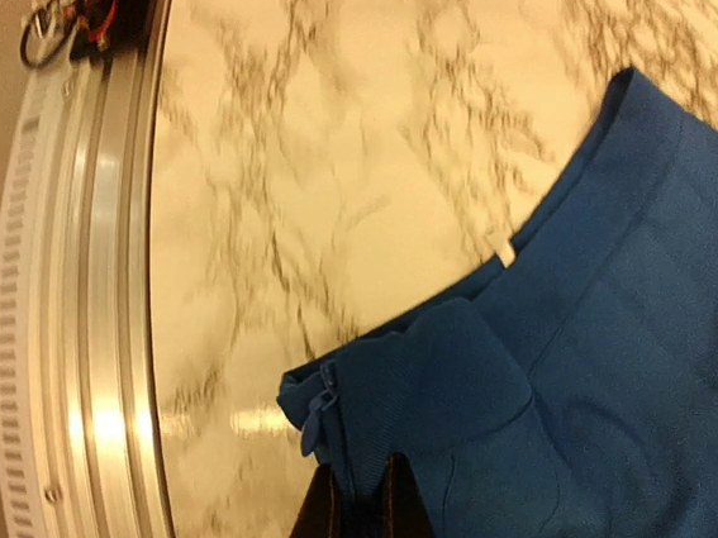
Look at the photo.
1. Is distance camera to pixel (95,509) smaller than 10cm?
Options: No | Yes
No
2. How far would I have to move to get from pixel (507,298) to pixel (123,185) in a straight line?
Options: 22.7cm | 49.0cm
22.7cm
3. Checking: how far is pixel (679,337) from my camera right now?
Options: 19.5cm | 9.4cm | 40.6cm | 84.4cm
19.5cm
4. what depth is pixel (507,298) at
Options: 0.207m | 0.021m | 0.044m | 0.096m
0.207m
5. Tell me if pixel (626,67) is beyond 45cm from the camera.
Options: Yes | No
No
